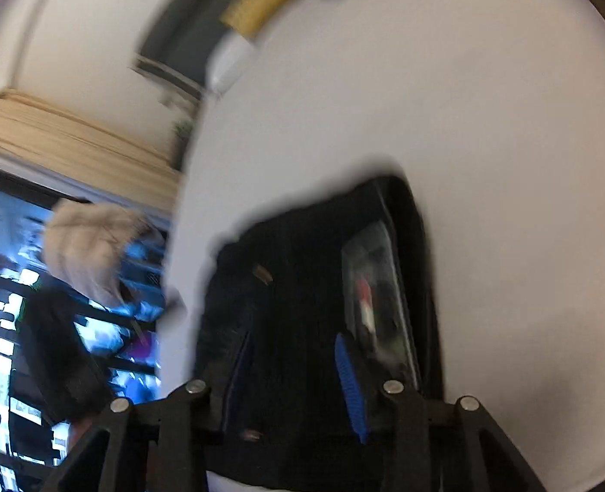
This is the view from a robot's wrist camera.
So how far is the beige jacket @ x=90, y=245 from pixel x=119, y=130? A rough figure will do. Spell it out.
forty-eight inches
Which of the two, pixel x=382, y=431 or the beige jacket @ x=90, y=245, is further from the camera?
the beige jacket @ x=90, y=245
How far from pixel x=200, y=433 is pixel x=92, y=275? A rough figure will do. Spell it out.
fifty inches
Give the depth of pixel x=435, y=218 relative to the camera. A rough figure will do. Spell it out.
seven inches
